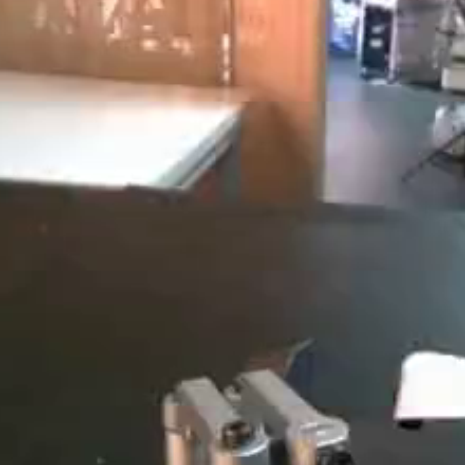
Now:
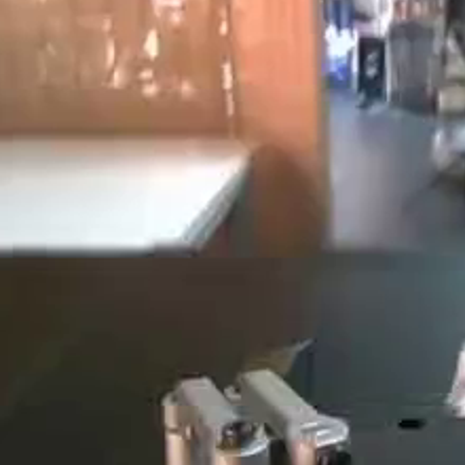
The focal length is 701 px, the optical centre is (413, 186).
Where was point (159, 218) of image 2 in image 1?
[139, 161]
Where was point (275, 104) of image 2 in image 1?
[274, 65]
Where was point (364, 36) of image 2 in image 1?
[371, 7]
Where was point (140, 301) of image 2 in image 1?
[108, 242]
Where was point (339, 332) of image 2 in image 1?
[320, 289]
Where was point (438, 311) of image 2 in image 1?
[429, 275]
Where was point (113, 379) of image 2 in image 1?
[67, 320]
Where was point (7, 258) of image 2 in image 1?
out of view
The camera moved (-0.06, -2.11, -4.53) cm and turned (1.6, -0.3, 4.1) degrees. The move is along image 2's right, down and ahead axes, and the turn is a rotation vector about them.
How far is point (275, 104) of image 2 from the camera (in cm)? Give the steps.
Match in image 1: (274, 65)
Lens distortion: small
Without the rotation = (274, 65) rotated by (-1.6, 0.3, -4.1) degrees = (271, 95)
Shift in y = 95 - 104 = -9 px, too small to triangulate
Depth by eye ≈ 120.8 cm
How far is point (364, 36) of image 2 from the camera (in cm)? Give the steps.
Match in image 1: (371, 7)
Lens distortion: small
Without the rotation = (371, 7) rotated by (-1.6, 0.3, -4.1) degrees = (363, 31)
Shift in y = 31 - 36 = -5 px, too small to triangulate
Depth by eye ≈ 698.6 cm
